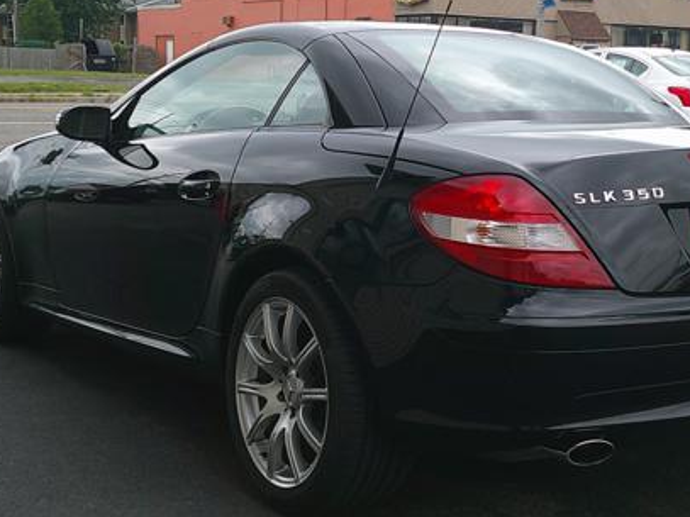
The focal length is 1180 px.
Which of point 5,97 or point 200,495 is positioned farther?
point 5,97

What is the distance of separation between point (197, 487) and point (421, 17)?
44.4 meters

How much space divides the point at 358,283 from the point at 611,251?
26.5 inches

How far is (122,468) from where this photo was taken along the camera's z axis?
3.89 meters

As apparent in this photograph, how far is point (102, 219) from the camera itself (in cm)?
446

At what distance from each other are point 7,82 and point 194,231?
1297 inches

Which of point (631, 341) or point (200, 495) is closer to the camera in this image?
point (631, 341)

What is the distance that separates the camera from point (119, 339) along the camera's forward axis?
4.40 metres

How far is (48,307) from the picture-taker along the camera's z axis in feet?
16.3

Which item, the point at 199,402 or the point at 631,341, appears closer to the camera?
the point at 631,341

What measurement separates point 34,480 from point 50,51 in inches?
2303

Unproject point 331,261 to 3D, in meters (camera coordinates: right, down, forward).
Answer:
(-0.04, 0.01, 3.24)

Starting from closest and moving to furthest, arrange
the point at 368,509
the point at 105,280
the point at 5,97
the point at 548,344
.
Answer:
the point at 548,344, the point at 368,509, the point at 105,280, the point at 5,97

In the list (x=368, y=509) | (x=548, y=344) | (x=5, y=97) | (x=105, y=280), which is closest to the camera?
(x=548, y=344)

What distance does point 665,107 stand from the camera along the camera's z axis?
163 inches

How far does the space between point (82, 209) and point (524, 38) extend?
6.03 ft

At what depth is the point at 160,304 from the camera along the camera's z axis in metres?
4.12

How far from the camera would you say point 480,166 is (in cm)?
305

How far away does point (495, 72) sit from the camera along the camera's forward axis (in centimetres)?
394

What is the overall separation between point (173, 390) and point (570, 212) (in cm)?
234

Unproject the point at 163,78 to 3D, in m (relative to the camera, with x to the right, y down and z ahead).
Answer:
(-0.71, -0.70, 4.64)

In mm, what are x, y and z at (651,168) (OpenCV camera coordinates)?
(816, -239, 3090)

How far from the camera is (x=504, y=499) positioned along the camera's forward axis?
3.64 metres
